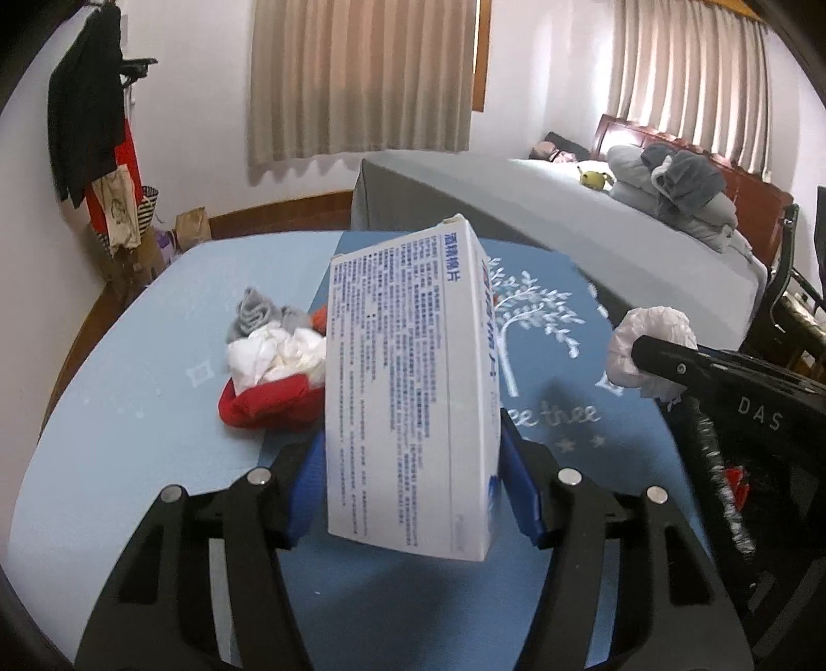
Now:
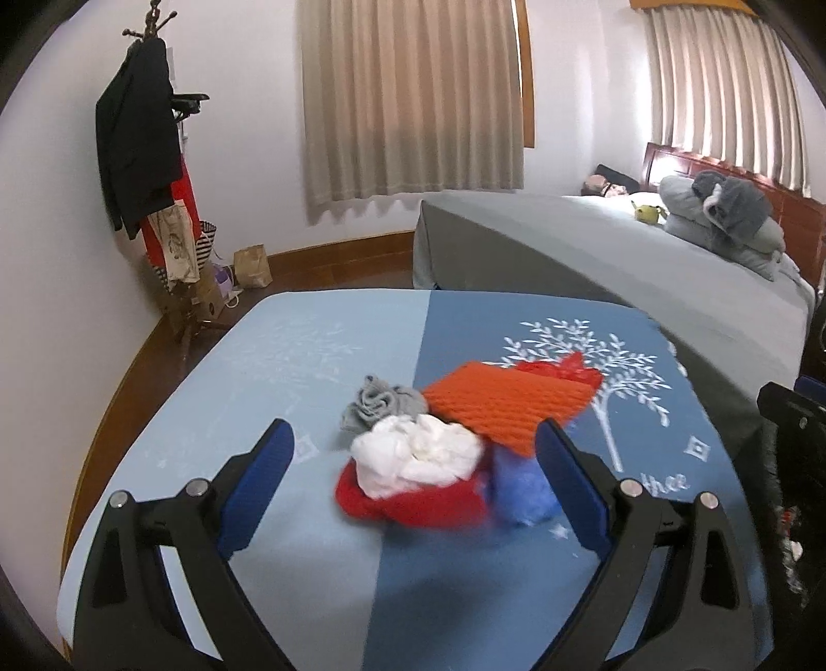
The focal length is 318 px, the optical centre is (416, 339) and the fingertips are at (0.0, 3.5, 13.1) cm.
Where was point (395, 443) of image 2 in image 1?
[260, 345]
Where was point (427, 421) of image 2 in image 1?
[304, 334]
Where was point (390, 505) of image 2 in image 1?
[243, 398]
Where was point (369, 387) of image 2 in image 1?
[247, 299]
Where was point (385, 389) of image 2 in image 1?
[263, 302]
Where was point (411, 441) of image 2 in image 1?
[279, 346]
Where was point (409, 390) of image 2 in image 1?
[295, 310]
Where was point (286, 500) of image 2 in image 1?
[180, 420]
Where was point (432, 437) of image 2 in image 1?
[304, 347]
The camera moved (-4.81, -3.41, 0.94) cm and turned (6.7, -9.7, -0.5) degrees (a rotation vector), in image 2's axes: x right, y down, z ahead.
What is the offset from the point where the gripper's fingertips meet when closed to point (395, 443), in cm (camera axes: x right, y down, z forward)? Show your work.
Same point in image 1: (260, 345)
Lens distortion: too large to triangulate
Depth by eye ~ 17.1 cm
Right of the camera ~ -1.2 cm
Down from the camera ~ 5.8 cm
Offset = (right, down, depth) - fingertips = (-1.2, 5.8, 17.1) - (0.0, 3.5, 13.1) = (-1.2, 2.3, 4.0) cm
Between the fingers? no
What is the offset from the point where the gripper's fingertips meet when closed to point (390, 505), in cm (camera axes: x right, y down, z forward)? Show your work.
Same point in image 1: (243, 398)
Lens distortion: too large to triangulate
Depth by eye ~ 16.4 cm
Right of the camera ~ -1.5 cm
Down from the camera ~ 9.5 cm
Offset = (right, down, depth) - fingertips = (-1.5, 9.5, 16.4) - (0.0, 3.5, 13.1) = (-1.5, 6.0, 3.3) cm
Between the fingers? no
